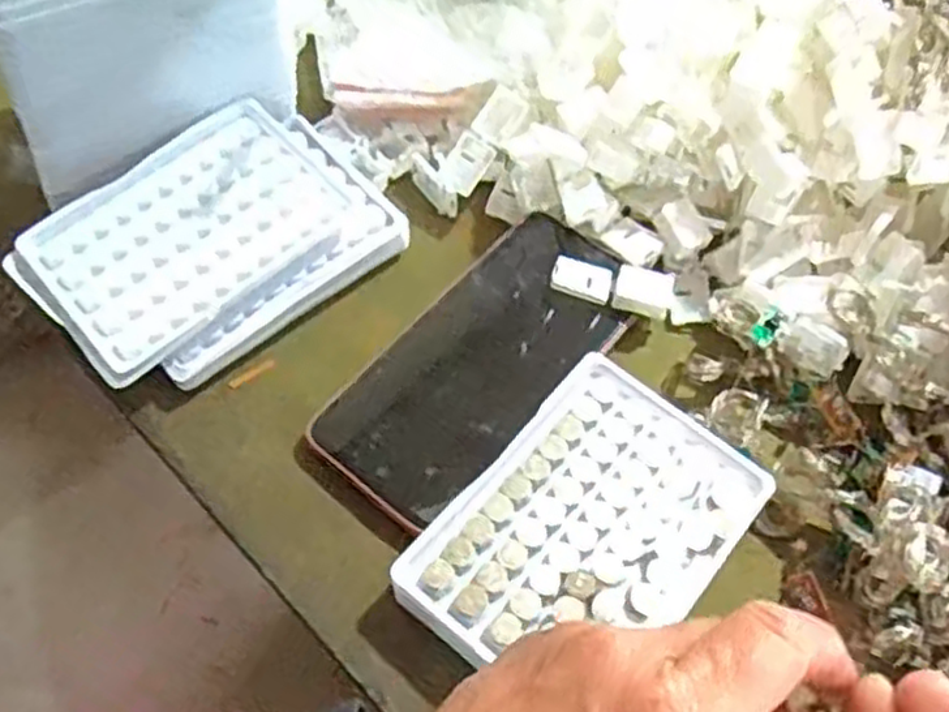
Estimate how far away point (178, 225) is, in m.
0.402
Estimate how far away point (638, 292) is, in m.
0.406
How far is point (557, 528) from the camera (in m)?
0.339
